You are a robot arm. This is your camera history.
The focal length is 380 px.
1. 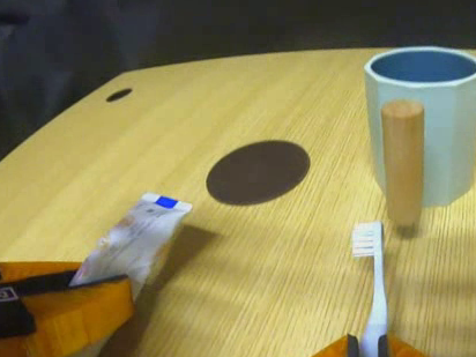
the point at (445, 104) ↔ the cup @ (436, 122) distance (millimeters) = 13
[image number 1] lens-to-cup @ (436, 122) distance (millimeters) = 179
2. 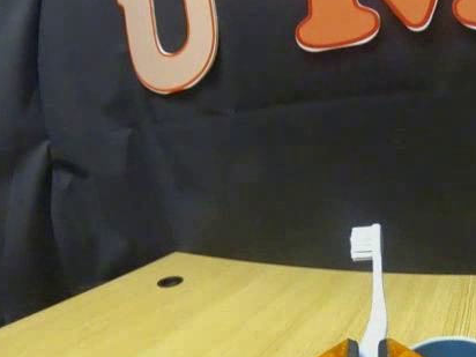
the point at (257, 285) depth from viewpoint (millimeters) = 580
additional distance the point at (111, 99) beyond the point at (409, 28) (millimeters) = 425
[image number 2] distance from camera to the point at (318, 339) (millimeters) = 390
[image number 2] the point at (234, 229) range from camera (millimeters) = 690
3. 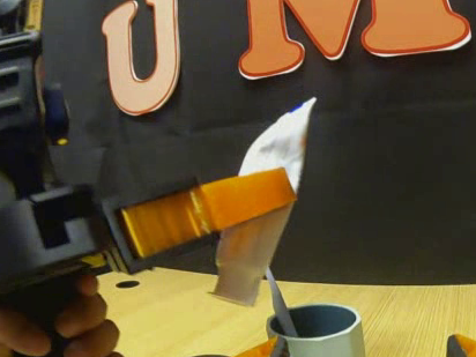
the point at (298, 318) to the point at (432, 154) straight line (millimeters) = 310
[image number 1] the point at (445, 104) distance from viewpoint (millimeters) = 172
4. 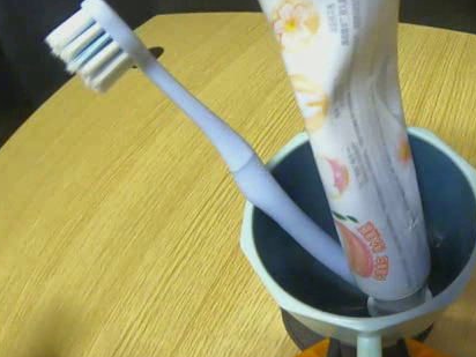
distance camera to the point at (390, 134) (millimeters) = 94
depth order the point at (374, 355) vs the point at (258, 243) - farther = point at (258, 243)
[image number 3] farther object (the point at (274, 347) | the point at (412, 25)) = point at (412, 25)
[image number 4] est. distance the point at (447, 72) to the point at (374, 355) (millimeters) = 260
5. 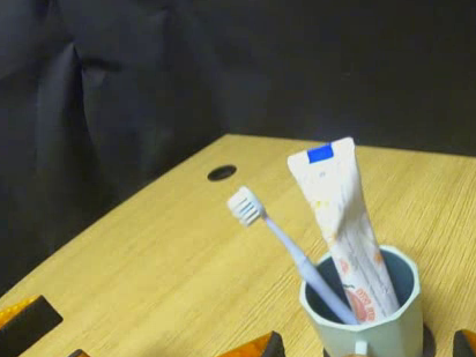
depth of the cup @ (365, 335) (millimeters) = 179
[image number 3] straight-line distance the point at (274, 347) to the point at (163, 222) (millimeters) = 72
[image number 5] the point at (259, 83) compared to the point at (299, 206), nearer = point at (299, 206)
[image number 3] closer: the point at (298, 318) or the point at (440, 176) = point at (298, 318)
